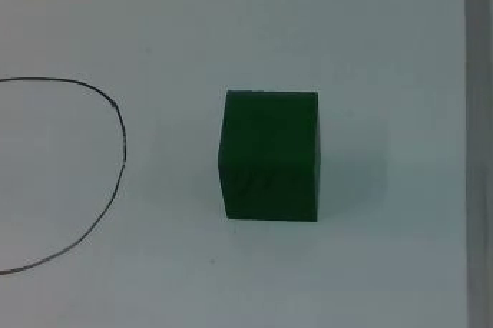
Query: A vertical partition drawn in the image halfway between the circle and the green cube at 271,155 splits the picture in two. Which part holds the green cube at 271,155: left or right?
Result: Right
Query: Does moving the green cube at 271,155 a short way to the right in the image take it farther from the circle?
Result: Yes
